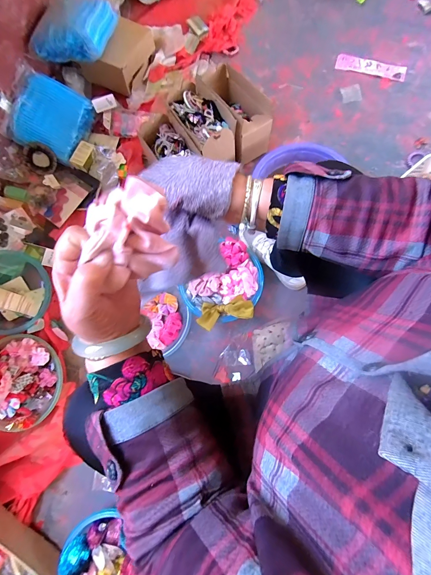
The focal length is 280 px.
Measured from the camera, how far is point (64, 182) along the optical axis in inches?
34.65

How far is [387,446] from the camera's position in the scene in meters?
0.127

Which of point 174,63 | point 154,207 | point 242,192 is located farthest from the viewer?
point 174,63

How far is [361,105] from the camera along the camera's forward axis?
0.925 metres

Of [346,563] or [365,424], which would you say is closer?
[346,563]

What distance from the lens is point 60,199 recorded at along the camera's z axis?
2.844ft

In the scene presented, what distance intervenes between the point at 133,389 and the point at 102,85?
3.645 feet

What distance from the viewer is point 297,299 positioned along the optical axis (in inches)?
31.82

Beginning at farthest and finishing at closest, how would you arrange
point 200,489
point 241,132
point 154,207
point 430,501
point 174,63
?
1. point 174,63
2. point 241,132
3. point 200,489
4. point 154,207
5. point 430,501

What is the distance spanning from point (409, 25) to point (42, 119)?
1299 mm

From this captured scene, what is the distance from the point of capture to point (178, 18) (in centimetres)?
105.3

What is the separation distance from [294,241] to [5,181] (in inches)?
37.86

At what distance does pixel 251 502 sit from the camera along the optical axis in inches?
8.28

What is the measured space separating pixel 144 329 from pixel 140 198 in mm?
131

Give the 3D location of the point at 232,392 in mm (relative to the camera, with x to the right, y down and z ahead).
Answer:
(25, 154, 406)

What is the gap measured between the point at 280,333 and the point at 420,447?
1.309ft

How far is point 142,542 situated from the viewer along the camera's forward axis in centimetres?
23.7

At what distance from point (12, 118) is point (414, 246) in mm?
1101

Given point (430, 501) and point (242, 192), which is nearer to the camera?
point (430, 501)

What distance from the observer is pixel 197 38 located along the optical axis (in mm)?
995

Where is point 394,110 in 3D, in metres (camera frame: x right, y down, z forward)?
(0.590, -0.583, 0.898)

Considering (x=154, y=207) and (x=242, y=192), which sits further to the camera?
(x=242, y=192)

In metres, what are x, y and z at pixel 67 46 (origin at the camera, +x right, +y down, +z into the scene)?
(-0.427, -0.697, 0.798)
